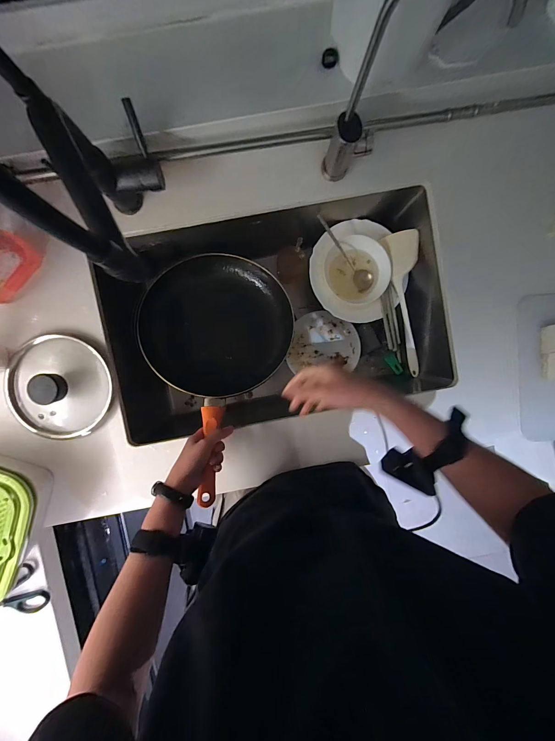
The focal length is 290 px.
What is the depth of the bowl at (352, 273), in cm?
65.0
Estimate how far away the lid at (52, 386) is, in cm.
51.1
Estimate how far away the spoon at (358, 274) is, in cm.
62.9
